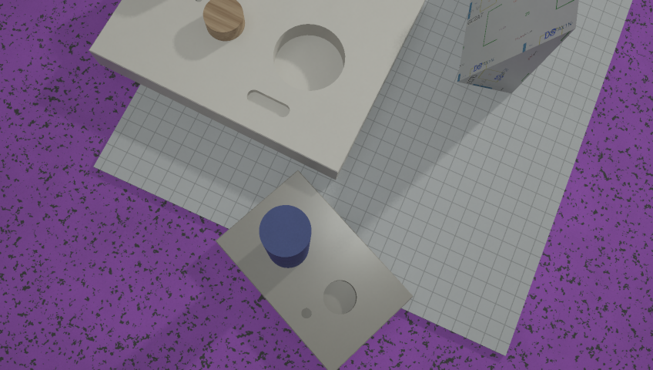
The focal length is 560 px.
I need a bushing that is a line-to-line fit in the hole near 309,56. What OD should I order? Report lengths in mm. 45 millimetres
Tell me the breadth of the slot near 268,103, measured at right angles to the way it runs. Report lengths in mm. 9 millimetres
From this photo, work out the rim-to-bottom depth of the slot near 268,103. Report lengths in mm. 4 millimetres
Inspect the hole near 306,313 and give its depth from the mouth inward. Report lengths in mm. 3 millimetres
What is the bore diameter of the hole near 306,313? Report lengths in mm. 6 millimetres
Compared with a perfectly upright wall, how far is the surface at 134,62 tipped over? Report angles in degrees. 90°
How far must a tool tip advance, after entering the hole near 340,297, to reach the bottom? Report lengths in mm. 6 millimetres
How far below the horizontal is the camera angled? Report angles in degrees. 77°
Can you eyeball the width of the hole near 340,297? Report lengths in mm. 20 millimetres
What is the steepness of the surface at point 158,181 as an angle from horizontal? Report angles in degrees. 0°
